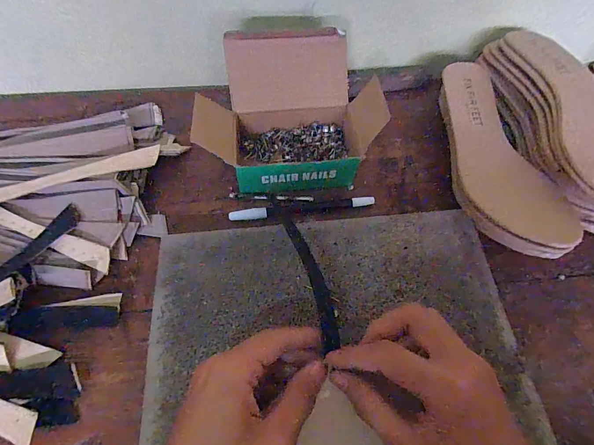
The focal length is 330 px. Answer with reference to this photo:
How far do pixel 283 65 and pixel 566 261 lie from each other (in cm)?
33.4

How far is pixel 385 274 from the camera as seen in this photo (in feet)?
0.966

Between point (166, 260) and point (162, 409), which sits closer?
point (162, 409)

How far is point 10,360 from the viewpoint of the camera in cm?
25.1

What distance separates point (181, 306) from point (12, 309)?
0.418 feet

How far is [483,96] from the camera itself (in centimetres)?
36.2

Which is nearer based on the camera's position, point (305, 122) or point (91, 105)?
point (305, 122)

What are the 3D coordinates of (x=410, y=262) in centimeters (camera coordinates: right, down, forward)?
(10.3, 3.6, 30.0)

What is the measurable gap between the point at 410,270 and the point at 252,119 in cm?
21.7

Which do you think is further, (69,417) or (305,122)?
(305,122)

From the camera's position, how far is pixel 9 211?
1.004 feet

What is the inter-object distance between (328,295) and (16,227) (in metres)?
0.286

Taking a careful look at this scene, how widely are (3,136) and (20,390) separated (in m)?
0.274

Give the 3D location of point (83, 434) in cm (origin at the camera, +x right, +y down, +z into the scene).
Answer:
(-15.8, 15.7, 24.6)

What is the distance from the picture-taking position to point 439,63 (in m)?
0.413

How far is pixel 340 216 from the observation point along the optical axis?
12.79 inches

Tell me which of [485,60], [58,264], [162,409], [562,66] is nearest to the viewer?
[162,409]

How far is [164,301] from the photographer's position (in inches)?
10.89

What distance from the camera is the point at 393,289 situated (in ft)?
0.945

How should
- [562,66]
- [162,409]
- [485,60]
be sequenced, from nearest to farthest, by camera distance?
[162,409] < [562,66] < [485,60]

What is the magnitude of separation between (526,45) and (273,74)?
266 millimetres

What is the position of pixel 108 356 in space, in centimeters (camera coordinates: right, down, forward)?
(-15.3, 10.9, 26.9)

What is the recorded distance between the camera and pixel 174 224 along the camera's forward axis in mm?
324
